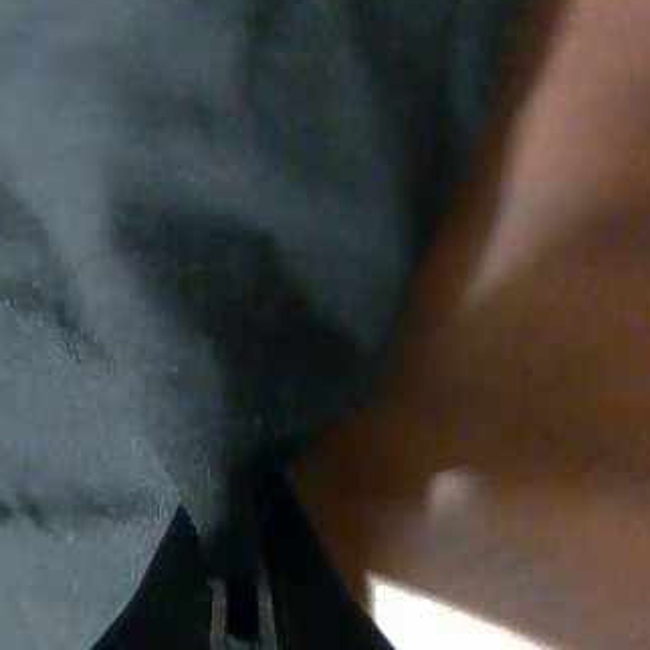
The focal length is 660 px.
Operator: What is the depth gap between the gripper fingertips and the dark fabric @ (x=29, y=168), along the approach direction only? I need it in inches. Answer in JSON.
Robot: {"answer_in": 1.6}
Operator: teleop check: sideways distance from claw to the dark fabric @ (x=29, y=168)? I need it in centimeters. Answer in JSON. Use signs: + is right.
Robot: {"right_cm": -3.6}
